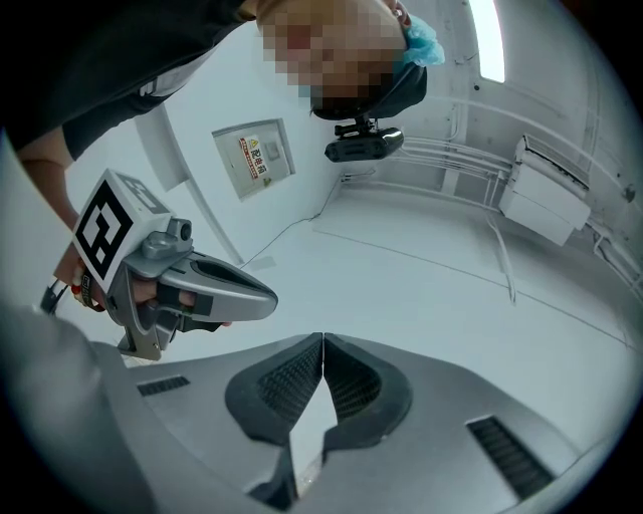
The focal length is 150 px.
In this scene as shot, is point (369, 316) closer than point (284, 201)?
Yes

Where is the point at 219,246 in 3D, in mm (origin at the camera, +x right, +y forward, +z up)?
(-707, 919, 74)

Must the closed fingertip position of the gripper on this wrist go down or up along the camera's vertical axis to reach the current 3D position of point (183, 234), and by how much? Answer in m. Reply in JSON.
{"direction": "up", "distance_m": 0.076}

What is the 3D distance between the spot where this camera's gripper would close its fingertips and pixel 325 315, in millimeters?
755

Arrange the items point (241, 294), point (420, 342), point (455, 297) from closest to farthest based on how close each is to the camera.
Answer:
point (241, 294)
point (420, 342)
point (455, 297)

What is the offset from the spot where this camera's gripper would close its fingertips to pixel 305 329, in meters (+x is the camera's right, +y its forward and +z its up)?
(-0.085, 0.656, -0.334)

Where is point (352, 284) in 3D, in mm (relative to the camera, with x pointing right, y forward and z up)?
(180, 933, -171)

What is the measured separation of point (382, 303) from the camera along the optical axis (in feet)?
2.645

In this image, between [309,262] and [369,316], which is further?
[309,262]

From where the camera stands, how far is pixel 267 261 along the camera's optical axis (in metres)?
1.133

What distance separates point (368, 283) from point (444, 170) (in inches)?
63.09

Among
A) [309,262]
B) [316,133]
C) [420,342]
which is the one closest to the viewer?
[420,342]

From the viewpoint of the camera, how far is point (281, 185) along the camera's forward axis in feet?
3.795

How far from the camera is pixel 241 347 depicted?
710mm

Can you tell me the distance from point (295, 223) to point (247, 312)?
1.354m

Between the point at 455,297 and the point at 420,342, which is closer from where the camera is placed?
the point at 420,342

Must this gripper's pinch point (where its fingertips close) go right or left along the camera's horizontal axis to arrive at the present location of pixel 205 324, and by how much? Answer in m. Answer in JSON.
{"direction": "left", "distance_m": 0.128}

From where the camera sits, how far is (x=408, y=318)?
28.07 inches

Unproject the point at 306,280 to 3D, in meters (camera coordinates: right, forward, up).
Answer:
(-0.110, 1.010, -0.157)

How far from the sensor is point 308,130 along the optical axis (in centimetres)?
118.8

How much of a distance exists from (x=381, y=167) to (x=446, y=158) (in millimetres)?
738

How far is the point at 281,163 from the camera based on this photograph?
43.53 inches

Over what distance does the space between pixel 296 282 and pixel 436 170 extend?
1887 millimetres

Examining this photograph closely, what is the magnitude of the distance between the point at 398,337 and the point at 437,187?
1.758 meters

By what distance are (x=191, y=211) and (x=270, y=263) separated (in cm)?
65.5

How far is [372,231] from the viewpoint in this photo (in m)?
1.293

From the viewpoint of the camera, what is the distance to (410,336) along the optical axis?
25.32 inches
